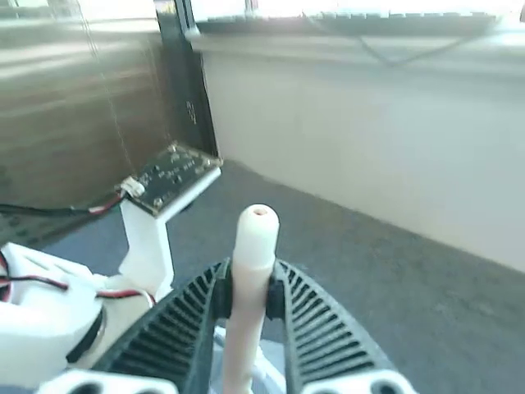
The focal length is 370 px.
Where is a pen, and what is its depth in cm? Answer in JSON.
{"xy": [255, 233], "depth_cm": 11.4}
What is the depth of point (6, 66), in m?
0.581
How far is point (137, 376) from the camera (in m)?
0.076
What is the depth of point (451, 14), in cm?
38.6
